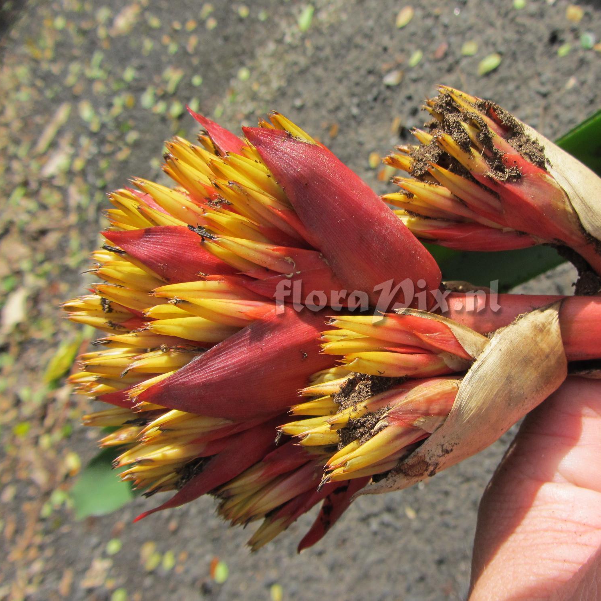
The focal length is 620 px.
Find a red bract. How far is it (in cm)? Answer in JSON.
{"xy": [345, 217], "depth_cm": 14.0}
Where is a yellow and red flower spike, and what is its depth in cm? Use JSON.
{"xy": [231, 315], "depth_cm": 13.7}
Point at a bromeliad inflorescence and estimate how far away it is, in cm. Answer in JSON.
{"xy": [314, 328], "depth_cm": 14.3}
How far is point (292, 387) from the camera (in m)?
0.143
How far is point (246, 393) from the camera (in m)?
0.137
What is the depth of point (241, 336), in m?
0.137
